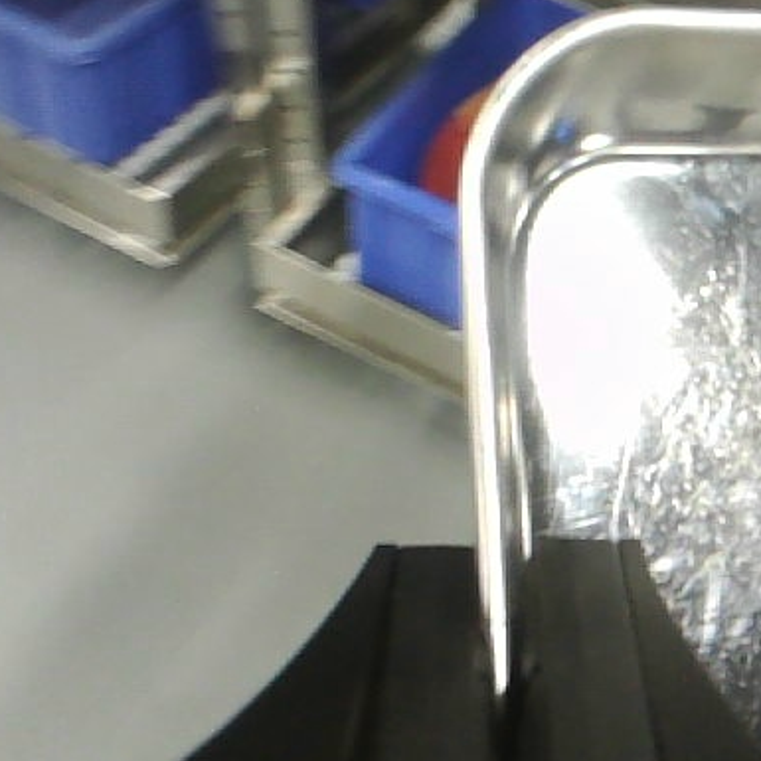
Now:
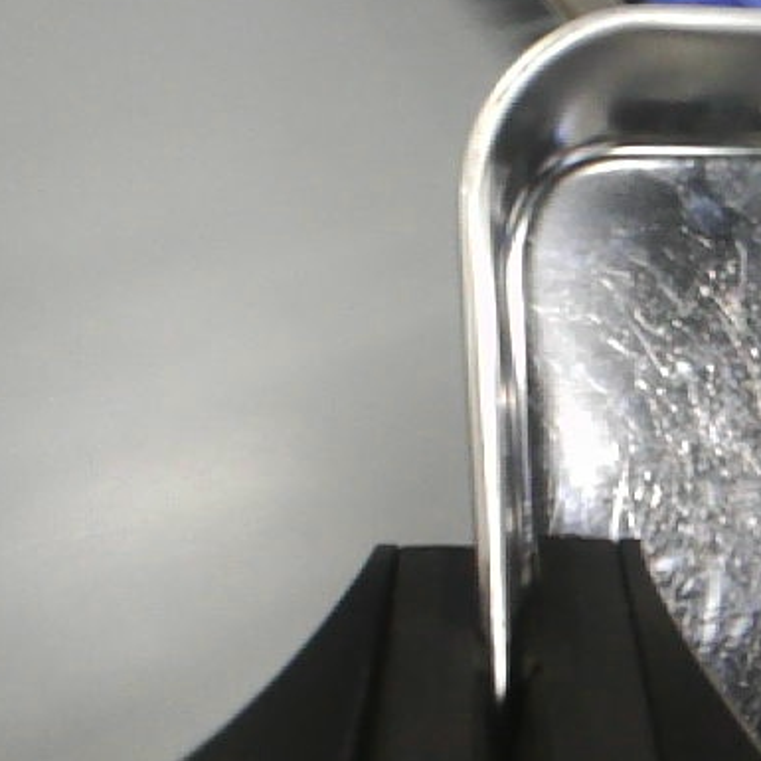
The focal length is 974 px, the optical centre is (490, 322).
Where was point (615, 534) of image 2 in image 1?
[615, 535]
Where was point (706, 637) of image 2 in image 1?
[705, 638]
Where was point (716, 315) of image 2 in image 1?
[716, 316]
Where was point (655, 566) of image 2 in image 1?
[654, 566]
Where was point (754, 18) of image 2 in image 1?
[754, 21]
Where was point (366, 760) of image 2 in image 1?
on the gripper
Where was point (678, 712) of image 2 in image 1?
on the gripper
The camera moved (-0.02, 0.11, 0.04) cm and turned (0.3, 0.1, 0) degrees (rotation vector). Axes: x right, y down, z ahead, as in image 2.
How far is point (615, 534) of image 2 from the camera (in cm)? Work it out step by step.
Match in image 1: (615, 535)
Lens distortion: small
Without the rotation = (615, 535) rotated by (-0.3, -0.1, 0) degrees = (613, 540)
Parallax in y = 540 - 534 = 6 px, too small to triangulate
Depth ≈ 14.7 cm
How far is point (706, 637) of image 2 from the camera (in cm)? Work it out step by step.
Match in image 1: (705, 638)
Lens distortion: small
Without the rotation = (705, 638) rotated by (-0.3, -0.1, 0) degrees = (704, 644)
Parallax in y = 644 - 637 = 7 px, too small to triangulate
Depth ≈ 15.8 cm
